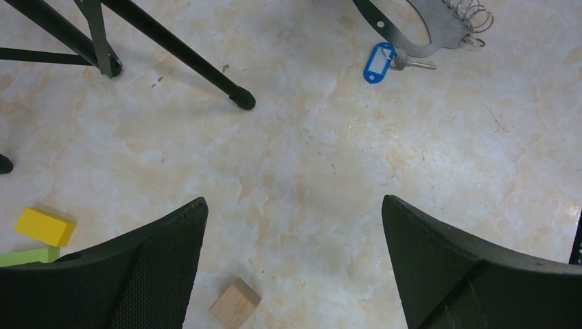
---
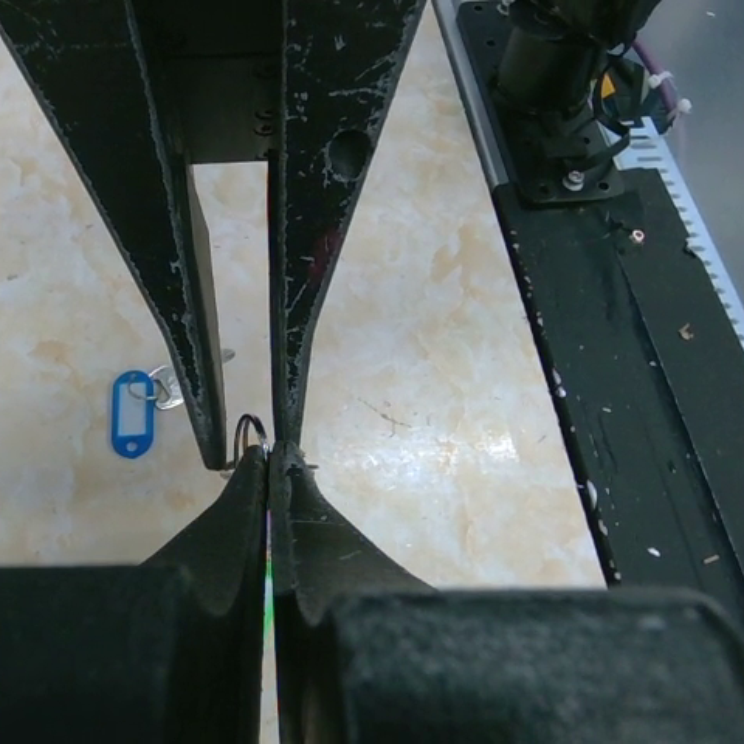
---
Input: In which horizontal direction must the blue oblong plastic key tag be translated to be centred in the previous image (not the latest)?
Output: left
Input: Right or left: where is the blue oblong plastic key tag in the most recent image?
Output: left
